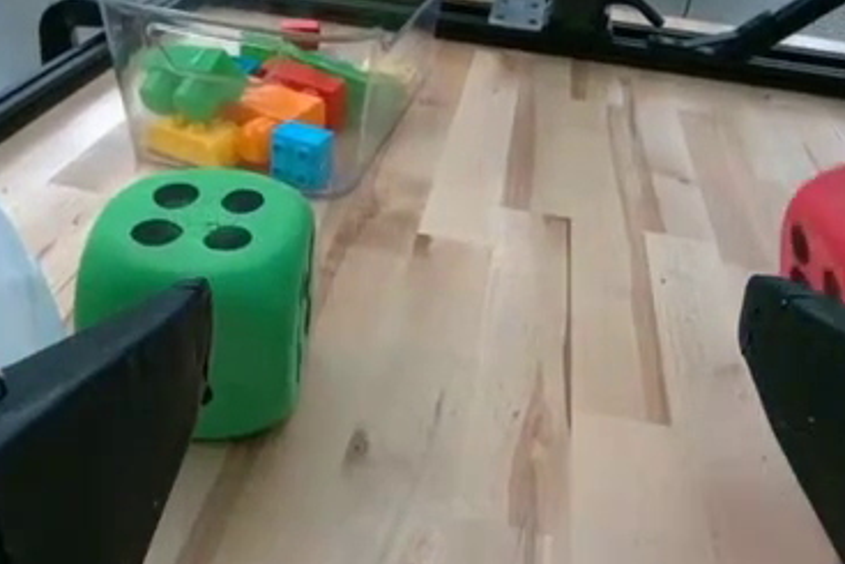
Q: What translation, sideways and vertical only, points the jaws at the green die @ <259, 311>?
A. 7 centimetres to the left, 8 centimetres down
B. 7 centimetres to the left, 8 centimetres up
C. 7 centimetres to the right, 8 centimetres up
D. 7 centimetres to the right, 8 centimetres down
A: A.
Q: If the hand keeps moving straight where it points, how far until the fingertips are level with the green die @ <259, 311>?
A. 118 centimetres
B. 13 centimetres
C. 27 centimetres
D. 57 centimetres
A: B.
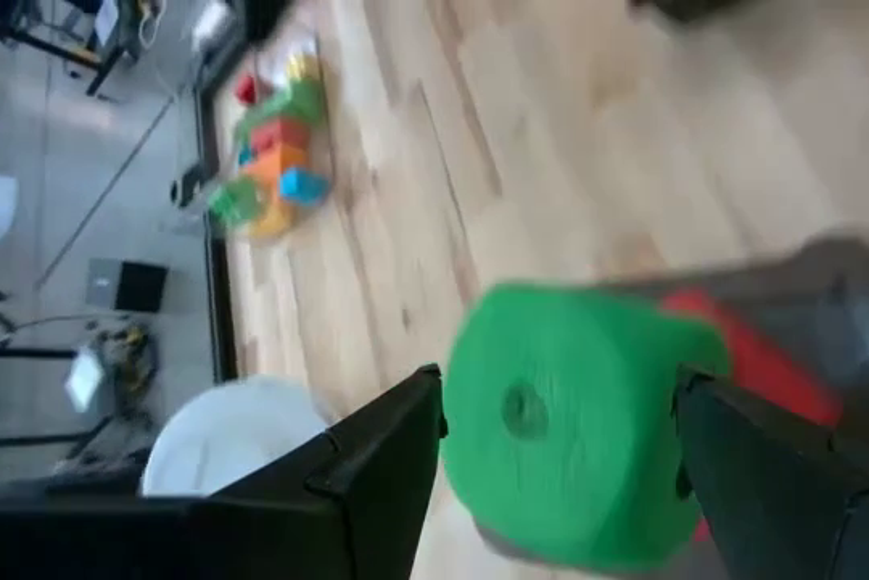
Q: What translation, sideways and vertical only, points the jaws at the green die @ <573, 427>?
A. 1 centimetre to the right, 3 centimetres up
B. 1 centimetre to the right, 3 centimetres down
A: B.
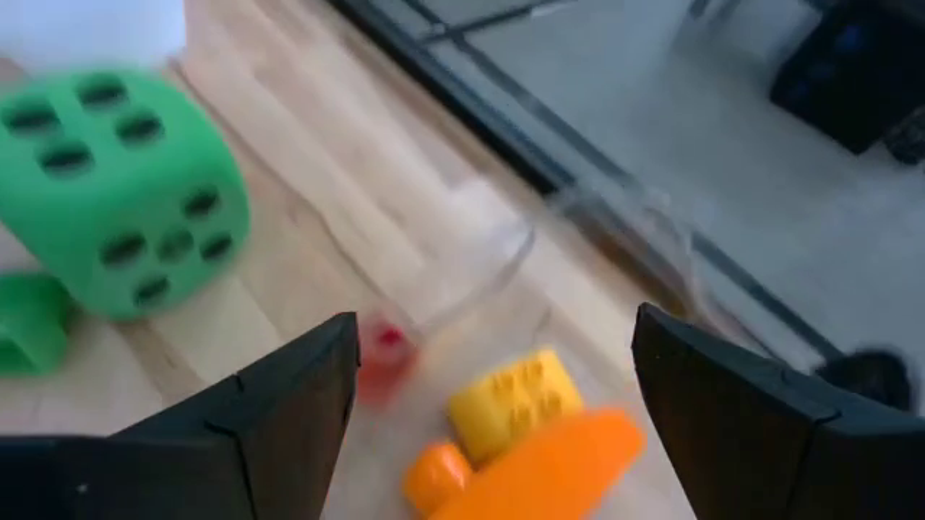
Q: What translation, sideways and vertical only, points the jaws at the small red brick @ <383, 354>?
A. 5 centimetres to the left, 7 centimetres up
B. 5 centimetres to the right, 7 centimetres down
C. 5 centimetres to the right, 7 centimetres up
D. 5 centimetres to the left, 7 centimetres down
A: D.
